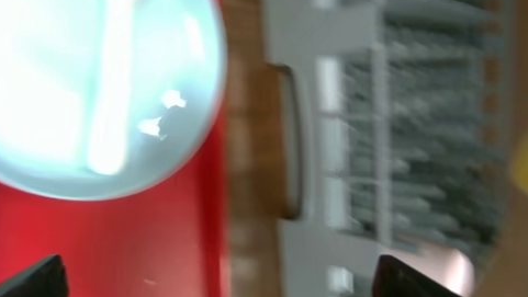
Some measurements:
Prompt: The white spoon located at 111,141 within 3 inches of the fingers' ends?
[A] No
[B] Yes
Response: A

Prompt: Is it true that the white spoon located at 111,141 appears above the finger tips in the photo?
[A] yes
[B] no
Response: A

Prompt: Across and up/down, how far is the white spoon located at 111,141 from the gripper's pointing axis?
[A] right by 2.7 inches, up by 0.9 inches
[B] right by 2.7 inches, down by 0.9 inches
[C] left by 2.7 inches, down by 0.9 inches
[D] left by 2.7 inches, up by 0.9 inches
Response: C

